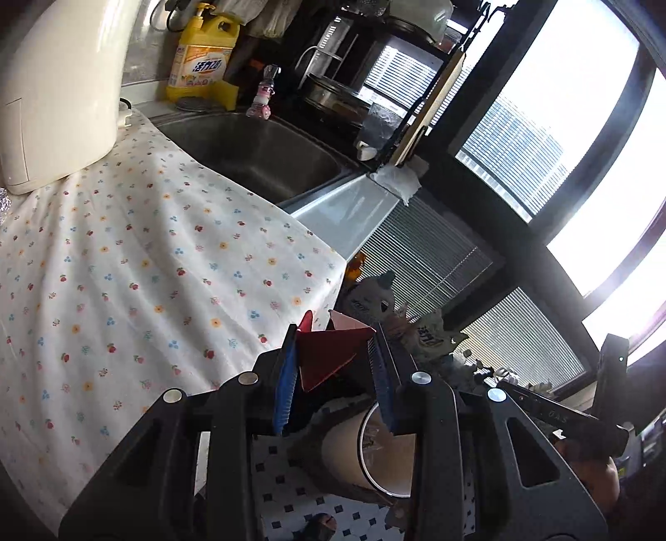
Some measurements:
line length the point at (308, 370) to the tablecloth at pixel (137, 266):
174 millimeters
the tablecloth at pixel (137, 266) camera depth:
175 millimeters
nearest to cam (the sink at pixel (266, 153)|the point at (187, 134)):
the point at (187, 134)
